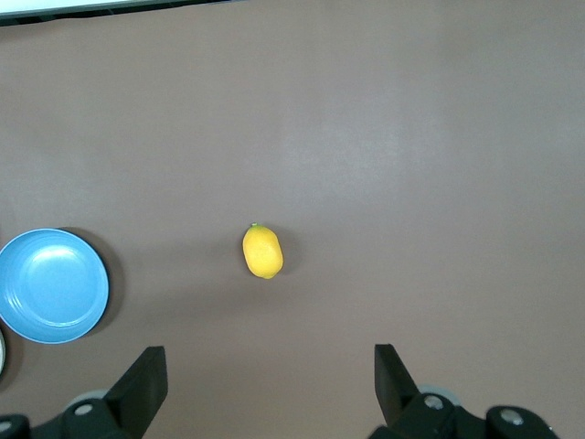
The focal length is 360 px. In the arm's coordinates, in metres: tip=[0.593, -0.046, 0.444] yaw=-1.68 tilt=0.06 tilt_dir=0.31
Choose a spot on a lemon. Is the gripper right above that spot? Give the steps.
Lemon: pixel (262, 252)
Where the gripper would land: (292, 239)
Gap right in the picture ≈ -0.046 m
Gap up in the picture ≈ -0.014 m
Picture right, in the arm's axes = (cos(yaw), sin(yaw)) = (cos(-1.68), sin(-1.68)) = (-0.109, -0.994)
Picture up, in the arm's axes = (-sin(yaw), cos(yaw)) = (0.994, -0.109)
Move = gap right × picture right + gap up × picture up = -0.046 × (-0.109, -0.994) + (-0.014) × (0.994, -0.109) = (-0.009, 0.047) m
New position = tip + move = (0.593, -0.046) + (-0.009, 0.047) = (0.584, 0.001) m
Length of the move = √((-0.009)² + 0.047²) = 0.048 m
Lined up (within 0.02 m)? 0.048 ≥ 0.02, so no
